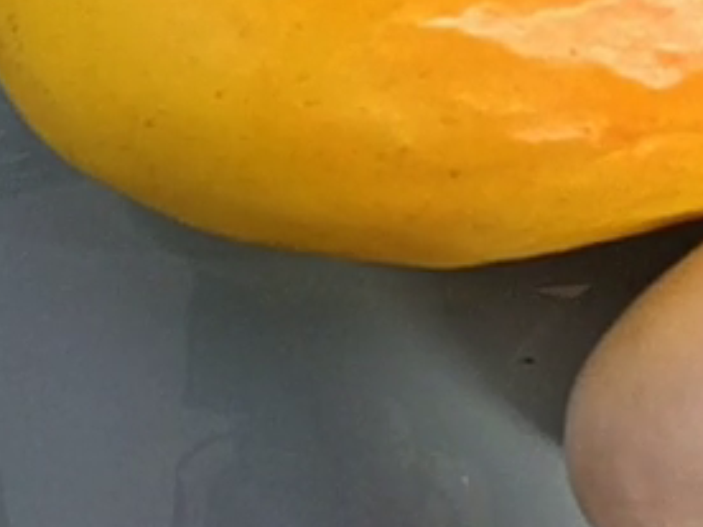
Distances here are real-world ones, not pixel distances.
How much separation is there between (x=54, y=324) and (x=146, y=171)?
34mm

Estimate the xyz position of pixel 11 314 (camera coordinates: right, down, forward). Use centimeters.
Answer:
(-4.4, 0.6, 10.7)

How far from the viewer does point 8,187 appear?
4.31 inches

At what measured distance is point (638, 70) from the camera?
0.070 metres

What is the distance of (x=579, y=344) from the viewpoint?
0.347ft

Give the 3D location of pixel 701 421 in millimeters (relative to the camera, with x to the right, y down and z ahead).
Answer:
(32, 14, 75)

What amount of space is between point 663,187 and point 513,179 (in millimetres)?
14

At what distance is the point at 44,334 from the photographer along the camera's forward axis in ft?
0.349

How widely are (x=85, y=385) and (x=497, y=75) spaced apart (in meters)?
0.065

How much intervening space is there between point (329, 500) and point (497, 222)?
0.141ft

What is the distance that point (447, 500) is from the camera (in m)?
0.102

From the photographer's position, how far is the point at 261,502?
103 millimetres

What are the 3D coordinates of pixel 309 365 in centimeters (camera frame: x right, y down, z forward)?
(-0.5, 1.2, 10.5)

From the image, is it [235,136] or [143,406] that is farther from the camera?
[143,406]

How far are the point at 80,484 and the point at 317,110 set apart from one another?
2.32 inches

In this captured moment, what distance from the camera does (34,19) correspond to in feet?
0.256

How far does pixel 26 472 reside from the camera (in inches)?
4.07

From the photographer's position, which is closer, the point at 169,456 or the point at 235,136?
the point at 235,136

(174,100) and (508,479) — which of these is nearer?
(174,100)

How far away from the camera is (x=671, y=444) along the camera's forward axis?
3.02 inches

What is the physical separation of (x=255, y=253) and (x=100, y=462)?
32 mm
